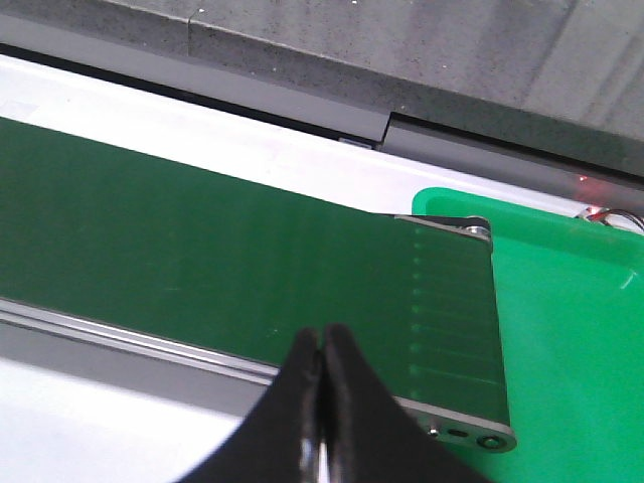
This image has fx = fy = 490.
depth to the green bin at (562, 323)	0.425m
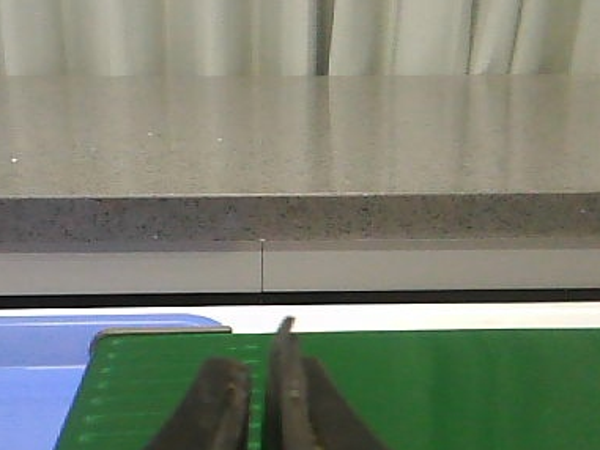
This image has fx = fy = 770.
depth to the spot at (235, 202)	0.600m
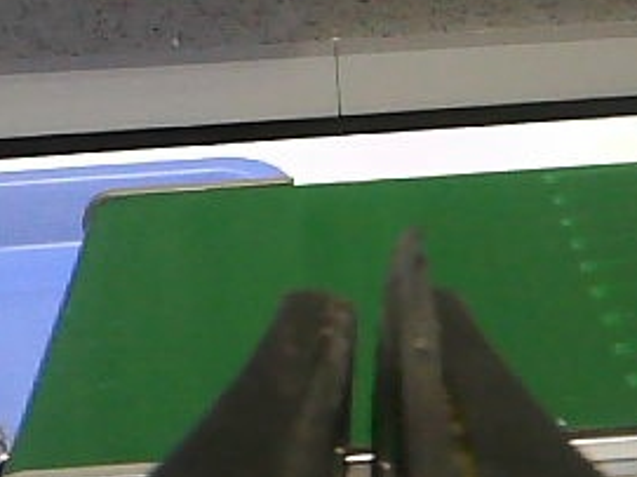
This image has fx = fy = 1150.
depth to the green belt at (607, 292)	0.374m
